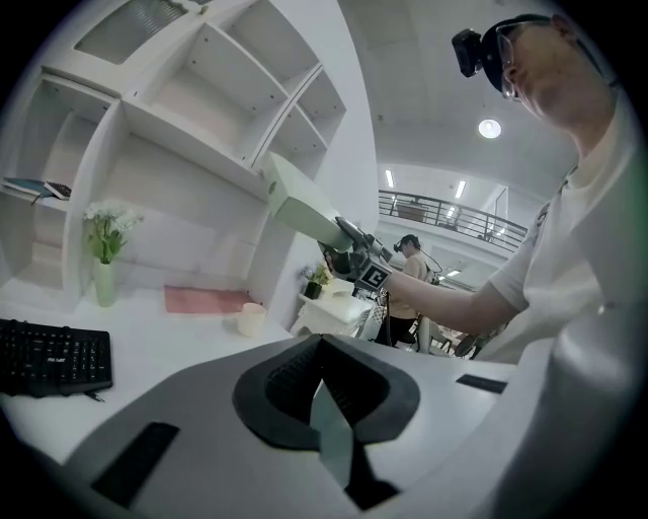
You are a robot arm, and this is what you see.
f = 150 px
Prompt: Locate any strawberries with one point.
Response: Not in this picture

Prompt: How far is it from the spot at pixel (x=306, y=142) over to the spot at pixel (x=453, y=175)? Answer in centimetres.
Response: About 500.0cm

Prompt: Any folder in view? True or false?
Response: True

